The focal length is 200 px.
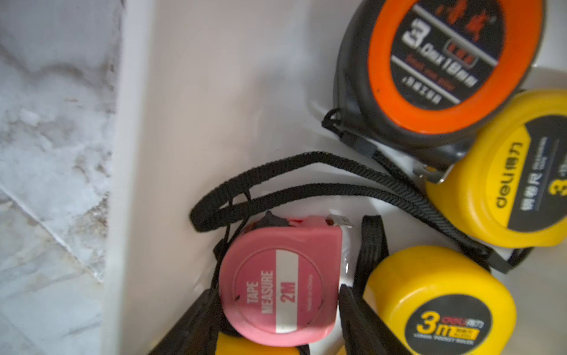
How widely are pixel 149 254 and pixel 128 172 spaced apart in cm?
4.8

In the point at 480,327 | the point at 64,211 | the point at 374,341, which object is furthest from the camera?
the point at 64,211

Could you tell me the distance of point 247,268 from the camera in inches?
3.56

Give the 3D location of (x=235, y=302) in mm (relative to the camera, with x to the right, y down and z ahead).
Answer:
(-21, 51, 93)

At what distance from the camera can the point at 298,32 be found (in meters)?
0.093

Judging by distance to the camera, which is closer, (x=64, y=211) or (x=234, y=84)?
(x=234, y=84)

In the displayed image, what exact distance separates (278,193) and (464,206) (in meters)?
0.074

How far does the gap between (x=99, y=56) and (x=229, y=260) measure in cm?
11.7

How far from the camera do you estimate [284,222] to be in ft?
0.326

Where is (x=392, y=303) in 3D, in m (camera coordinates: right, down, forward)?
(0.049, 0.048, 0.086)

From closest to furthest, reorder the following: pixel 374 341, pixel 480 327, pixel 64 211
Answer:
1. pixel 374 341
2. pixel 480 327
3. pixel 64 211

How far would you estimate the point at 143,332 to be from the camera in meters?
0.134

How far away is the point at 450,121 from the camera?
61 millimetres

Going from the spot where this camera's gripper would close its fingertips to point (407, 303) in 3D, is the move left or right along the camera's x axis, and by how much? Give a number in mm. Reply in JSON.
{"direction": "right", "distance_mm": 54}

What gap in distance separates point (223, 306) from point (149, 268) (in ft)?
0.206

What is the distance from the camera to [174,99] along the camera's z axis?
0.340 ft

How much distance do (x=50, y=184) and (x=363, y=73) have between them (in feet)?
0.573

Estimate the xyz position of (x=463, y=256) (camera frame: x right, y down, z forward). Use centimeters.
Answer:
(8.5, 3.1, 9.2)

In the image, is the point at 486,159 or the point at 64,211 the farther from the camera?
the point at 64,211

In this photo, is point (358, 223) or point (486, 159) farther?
point (358, 223)

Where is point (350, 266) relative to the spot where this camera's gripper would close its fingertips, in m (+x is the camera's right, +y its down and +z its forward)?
(0.039, -0.008, 0.016)

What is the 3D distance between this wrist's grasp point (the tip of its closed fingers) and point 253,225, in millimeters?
35

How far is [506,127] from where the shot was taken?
0.068 metres

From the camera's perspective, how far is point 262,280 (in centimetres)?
9.1

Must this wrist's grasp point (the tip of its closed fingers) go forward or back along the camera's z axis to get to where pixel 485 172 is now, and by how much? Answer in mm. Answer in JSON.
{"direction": "back", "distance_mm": 25}

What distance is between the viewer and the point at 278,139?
0.103 meters

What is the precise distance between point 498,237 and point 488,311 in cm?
3.3
